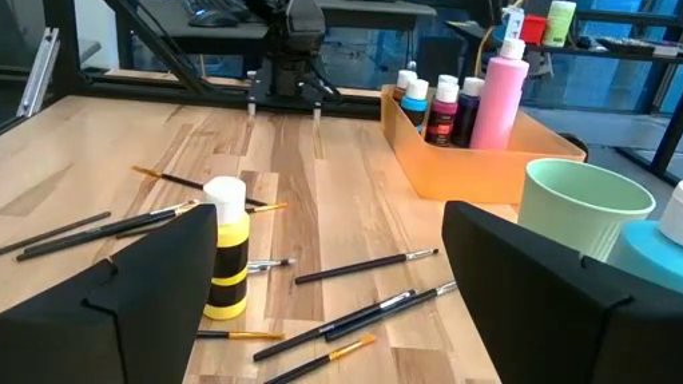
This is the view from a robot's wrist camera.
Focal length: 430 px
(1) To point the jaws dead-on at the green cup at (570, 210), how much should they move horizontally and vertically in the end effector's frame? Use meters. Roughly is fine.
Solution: right by 0.17 meters, then down by 0.09 meters
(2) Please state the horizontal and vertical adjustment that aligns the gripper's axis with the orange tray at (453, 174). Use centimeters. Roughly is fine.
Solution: right by 16 centimeters, then down by 14 centimeters
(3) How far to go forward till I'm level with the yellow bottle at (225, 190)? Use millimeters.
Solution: 150 millimeters
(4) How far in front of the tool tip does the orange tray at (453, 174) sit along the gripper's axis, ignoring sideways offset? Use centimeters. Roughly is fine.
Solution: 33 centimeters
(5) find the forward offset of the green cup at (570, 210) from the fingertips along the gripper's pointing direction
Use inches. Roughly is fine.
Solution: 6 inches
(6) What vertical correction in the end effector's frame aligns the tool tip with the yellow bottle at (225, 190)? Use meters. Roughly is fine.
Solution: down by 0.07 meters
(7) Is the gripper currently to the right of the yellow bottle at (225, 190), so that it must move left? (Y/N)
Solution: Y
